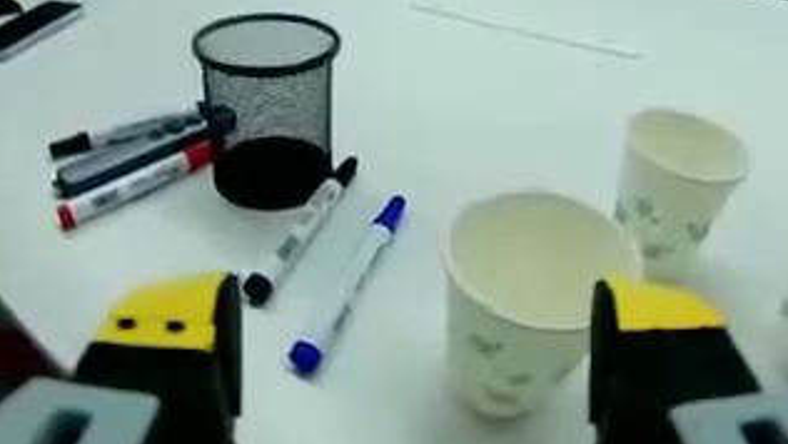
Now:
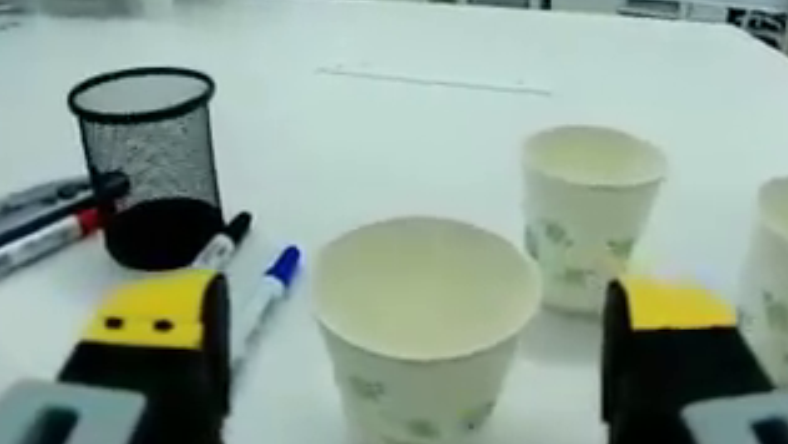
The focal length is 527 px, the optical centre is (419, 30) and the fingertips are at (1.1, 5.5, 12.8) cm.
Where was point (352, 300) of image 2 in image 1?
[473, 262]
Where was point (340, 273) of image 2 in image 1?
[468, 235]
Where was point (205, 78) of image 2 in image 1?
[329, 31]
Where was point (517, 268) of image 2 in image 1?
[618, 243]
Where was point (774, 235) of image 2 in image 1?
out of view
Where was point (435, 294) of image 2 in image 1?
[542, 261]
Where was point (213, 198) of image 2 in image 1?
[323, 141]
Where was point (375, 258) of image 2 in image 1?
[498, 224]
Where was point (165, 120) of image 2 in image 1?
[292, 75]
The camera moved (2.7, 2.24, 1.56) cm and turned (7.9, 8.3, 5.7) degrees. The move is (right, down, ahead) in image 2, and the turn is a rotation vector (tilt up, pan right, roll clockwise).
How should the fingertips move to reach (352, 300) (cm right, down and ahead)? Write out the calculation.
Same point in image 1: (473, 262)
Lens distortion: too large to triangulate
Depth by eye ≈ 16.4 cm
Right of the camera ≈ -2.3 cm
Down from the camera ≈ 9.3 cm
From the fingertips = (right, down, depth) - fingertips = (-2.3, 9.3, 16.4) - (1.1, 5.5, 12.8) = (-3.4, 3.8, 3.6) cm
If I closed now, would that point be between the fingertips? no
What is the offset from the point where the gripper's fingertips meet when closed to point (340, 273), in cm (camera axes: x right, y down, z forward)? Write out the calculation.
Same point in image 1: (468, 235)
Lens distortion: too large to triangulate
Depth by eye ≈ 16.3 cm
Right of the camera ≈ -2.7 cm
Down from the camera ≈ 8.2 cm
From the fingertips = (right, down, depth) - fingertips = (-2.7, 8.2, 16.3) - (1.1, 5.5, 12.8) = (-3.8, 2.7, 3.5) cm
If I closed now, would that point be between the fingertips? no
